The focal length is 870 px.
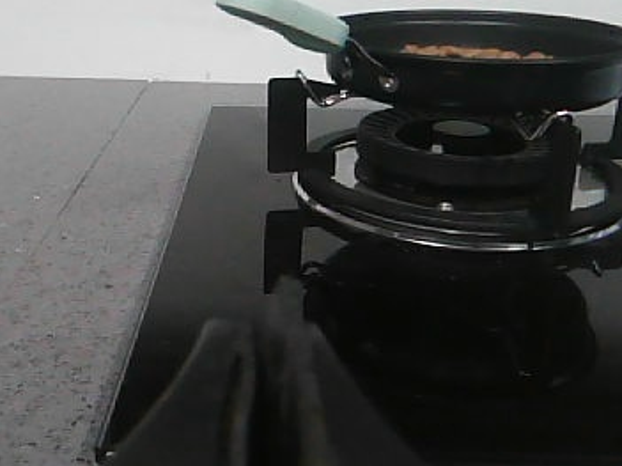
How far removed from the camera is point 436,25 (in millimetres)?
522

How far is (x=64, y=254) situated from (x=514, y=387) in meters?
0.210

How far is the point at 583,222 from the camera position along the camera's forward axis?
0.415 meters

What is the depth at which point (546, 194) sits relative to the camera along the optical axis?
40.8 centimetres

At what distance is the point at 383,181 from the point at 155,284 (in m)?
0.137

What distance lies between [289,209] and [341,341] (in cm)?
13.6

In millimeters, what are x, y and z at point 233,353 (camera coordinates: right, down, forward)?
(-10, 16, 113)

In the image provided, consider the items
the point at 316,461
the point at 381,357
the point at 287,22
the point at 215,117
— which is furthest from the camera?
the point at 215,117

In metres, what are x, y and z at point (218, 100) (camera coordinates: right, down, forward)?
(-0.072, -0.104, 0.675)

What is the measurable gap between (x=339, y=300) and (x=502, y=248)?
91mm

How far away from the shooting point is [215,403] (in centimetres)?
9.6

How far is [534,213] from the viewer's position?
1.348 feet

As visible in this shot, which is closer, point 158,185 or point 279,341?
point 279,341

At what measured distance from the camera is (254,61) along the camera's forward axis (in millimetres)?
729

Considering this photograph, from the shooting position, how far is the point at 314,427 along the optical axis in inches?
3.64

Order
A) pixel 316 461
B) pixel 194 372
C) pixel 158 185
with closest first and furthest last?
pixel 316 461
pixel 194 372
pixel 158 185

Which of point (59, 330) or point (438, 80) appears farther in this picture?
point (438, 80)

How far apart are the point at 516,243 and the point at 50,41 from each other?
0.474 m

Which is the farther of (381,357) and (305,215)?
(305,215)

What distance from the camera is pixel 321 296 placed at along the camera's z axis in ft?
1.169

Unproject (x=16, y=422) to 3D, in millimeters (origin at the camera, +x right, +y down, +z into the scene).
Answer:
(-93, 60, 276)

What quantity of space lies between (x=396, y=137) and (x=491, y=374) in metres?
0.173

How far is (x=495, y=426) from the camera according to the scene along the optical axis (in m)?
0.277
